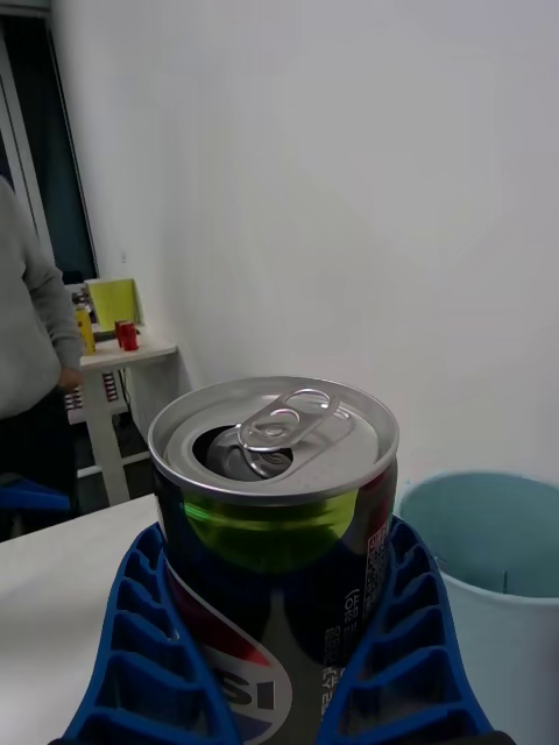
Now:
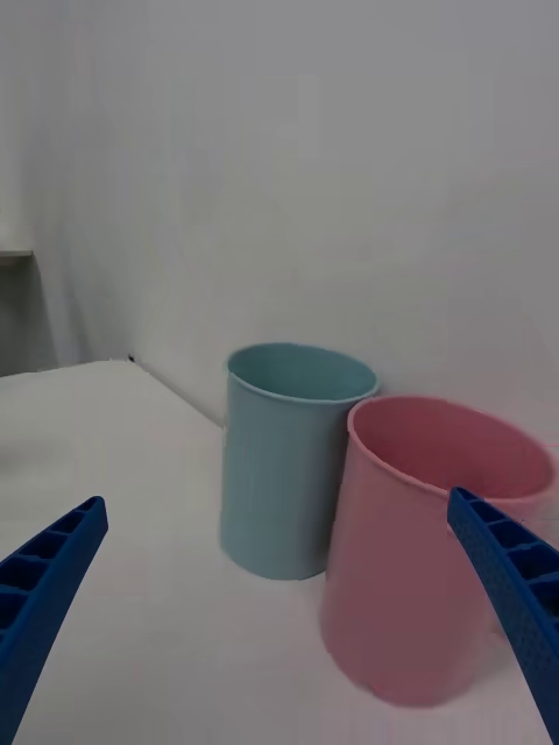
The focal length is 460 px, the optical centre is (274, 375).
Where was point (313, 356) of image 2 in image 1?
[504, 488]
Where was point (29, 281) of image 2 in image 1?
[177, 374]
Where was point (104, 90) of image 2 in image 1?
[225, 197]
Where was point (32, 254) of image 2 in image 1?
[177, 349]
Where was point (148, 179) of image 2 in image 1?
[275, 277]
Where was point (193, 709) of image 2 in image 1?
out of view
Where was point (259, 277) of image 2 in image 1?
[413, 378]
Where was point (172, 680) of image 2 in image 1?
out of view
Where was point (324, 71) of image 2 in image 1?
[469, 137]
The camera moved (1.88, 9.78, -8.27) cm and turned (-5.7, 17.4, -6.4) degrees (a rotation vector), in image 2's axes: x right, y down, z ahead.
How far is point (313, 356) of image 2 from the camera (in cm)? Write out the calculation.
Same point in image 1: (504, 488)
Lens distortion: small
With the camera's turn undone = (504, 488) rotated by (5.7, -17.4, 6.4) degrees = (336, 447)
Parallax in y = 447 - 356 = 91 px
Pixels from centre = 447 - 375 = 72 px
Depth = (focal length · move down - pixels from centre · move ahead) / parallax = (460 · 9.78 - 72 · (-8.27)) / 91 = (4498.8 - (-595.44)) / 91 = 5094.24 / 91 = 56.0 cm
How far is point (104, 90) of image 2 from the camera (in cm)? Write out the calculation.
Same point in image 1: (225, 197)
Lens distortion: too large to triangulate
Depth by eye ≈ 93.2 cm
